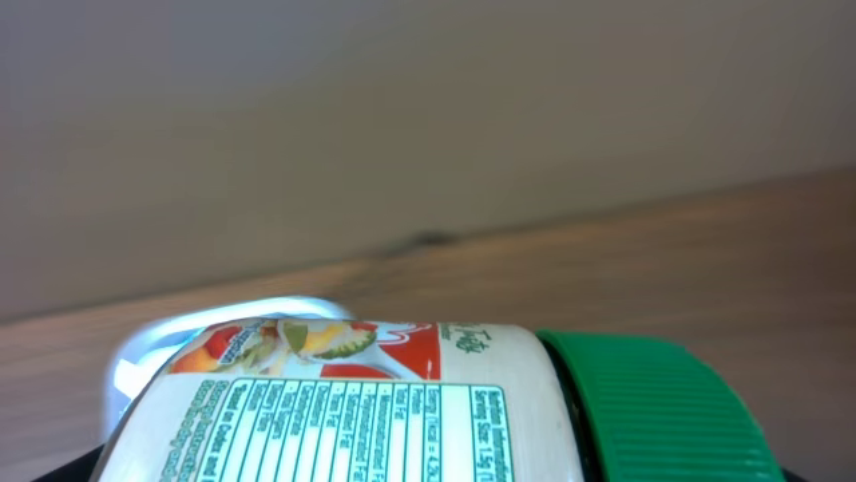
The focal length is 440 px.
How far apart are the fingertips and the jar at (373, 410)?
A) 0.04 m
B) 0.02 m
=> A
